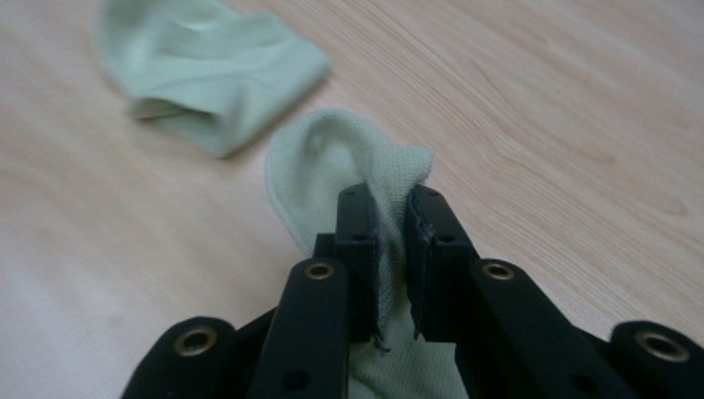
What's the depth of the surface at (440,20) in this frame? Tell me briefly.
Estimated at 0.241 m.

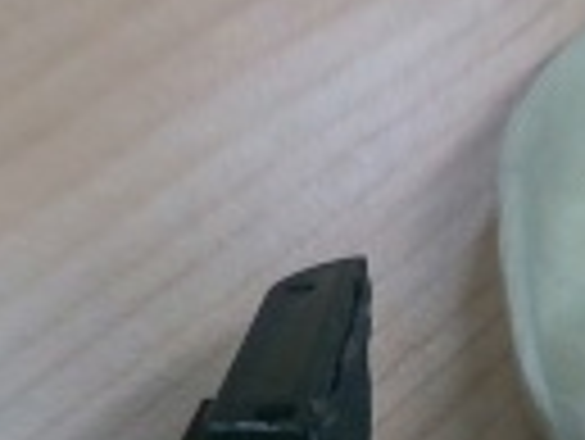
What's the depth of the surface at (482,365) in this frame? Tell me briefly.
Estimated at 0.126 m.

